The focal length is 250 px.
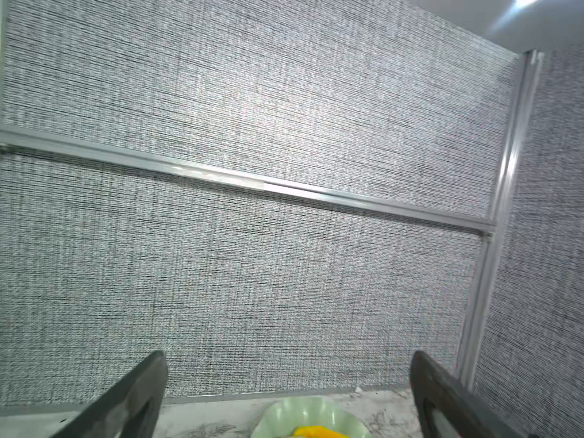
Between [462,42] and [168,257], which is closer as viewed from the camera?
[168,257]

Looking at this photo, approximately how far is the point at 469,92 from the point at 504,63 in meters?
0.14

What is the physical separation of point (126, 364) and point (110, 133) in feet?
1.44

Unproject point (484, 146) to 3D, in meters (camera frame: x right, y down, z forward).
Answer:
(0.545, -0.193, 0.718)

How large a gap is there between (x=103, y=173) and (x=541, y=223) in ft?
3.37

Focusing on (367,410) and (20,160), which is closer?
(20,160)

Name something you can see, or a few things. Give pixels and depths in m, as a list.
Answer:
- pale green scalloped dish (282, 414): 0.455 m

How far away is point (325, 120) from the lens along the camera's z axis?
22.14 inches

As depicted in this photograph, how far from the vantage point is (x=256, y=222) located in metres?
0.55

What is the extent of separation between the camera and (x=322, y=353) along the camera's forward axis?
627 mm

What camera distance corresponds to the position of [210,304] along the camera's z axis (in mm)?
535

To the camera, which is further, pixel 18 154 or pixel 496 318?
pixel 496 318

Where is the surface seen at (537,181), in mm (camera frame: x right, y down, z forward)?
(654, -93, 680)

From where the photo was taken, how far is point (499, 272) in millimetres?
726

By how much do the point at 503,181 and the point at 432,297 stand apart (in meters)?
0.38

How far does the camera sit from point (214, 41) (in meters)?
0.47

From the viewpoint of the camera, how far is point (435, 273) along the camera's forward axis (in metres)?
0.71

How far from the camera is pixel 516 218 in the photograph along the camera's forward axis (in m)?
0.71
